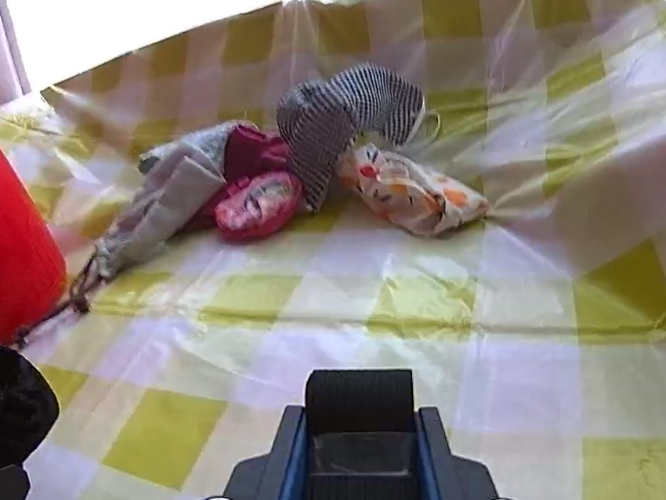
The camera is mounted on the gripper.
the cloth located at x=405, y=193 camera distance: 33.3 centimeters
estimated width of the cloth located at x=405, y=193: 4.7 centimeters
